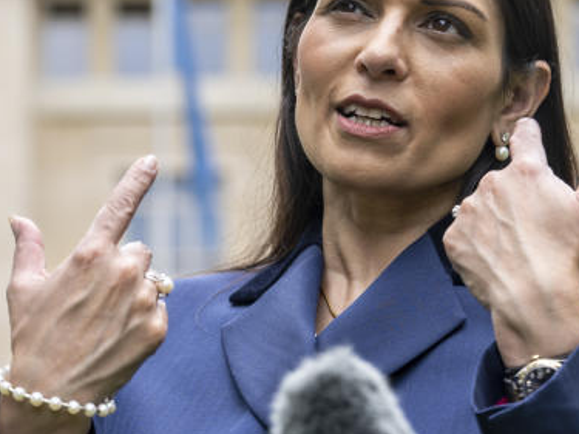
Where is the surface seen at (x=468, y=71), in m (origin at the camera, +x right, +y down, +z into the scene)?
(0.25, -0.20, 2.85)

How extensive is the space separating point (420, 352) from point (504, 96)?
0.45m

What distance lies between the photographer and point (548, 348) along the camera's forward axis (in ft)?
7.85

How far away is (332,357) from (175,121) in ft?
86.4

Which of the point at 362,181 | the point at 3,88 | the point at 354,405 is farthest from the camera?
the point at 3,88

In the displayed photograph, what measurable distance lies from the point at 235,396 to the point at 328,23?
0.56 meters

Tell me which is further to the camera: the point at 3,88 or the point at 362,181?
the point at 3,88

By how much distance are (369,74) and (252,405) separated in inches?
19.5

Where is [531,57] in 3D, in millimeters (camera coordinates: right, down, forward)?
(348, -230, 2955)

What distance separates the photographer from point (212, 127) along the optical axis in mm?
28639

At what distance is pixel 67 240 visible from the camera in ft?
93.8

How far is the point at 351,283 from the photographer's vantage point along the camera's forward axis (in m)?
2.95

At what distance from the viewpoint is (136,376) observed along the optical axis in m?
2.94

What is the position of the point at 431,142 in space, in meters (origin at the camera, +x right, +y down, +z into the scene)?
(0.20, -0.10, 2.86)

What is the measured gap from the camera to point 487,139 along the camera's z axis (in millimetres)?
2932

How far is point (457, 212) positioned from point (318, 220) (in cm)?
58

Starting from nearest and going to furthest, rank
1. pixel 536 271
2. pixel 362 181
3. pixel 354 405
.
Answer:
1. pixel 354 405
2. pixel 536 271
3. pixel 362 181

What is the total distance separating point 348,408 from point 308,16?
4.21ft

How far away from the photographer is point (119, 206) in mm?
2679

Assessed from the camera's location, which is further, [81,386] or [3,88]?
[3,88]

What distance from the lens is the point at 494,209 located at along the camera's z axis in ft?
8.26

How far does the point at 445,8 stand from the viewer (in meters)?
2.86

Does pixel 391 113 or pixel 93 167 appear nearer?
pixel 391 113
